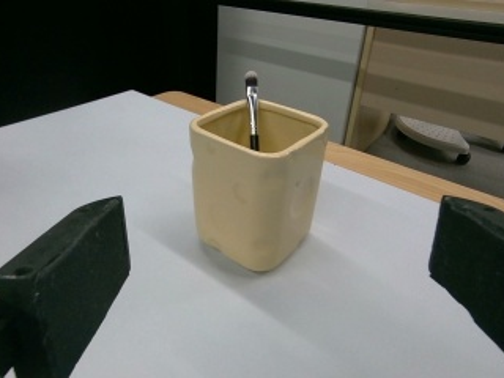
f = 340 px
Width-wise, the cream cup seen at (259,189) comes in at 95 mm.
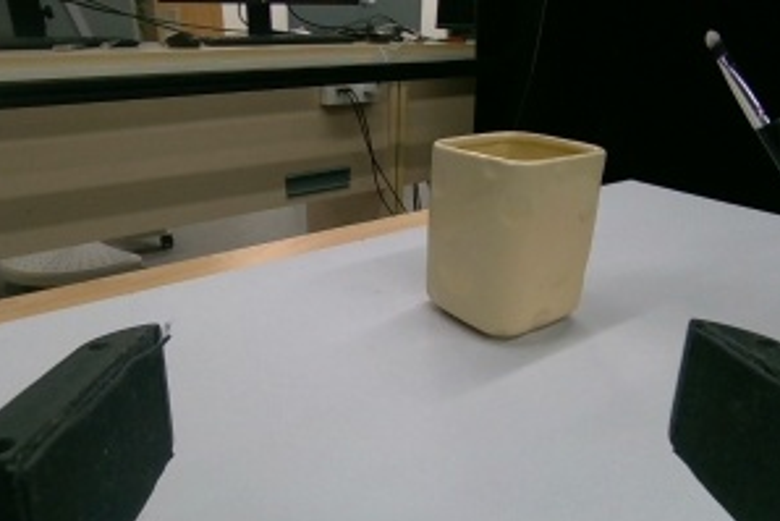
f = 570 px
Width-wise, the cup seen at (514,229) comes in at 98 mm.
